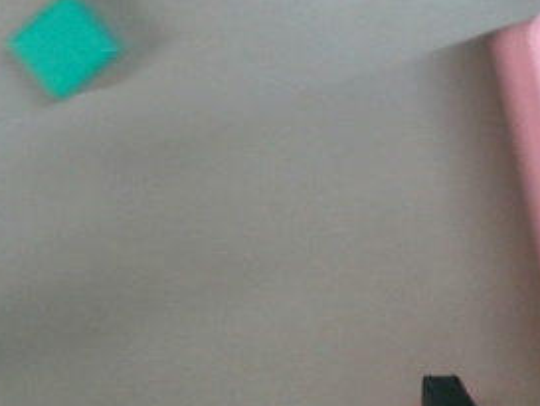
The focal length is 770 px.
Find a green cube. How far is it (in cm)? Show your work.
Position in the image: (66, 46)
Edges: (32, 75), (98, 18)
Apparent size = √((98 - 32)² + (75 - 18)²) = 87 px
Real size ≈ 5.5 cm
Depth = focal length · real size / apparent size = 770 · 5.5 / 87 = 48.7 cm
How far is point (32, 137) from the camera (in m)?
0.54
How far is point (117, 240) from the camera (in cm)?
54.3
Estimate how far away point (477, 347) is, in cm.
54.8
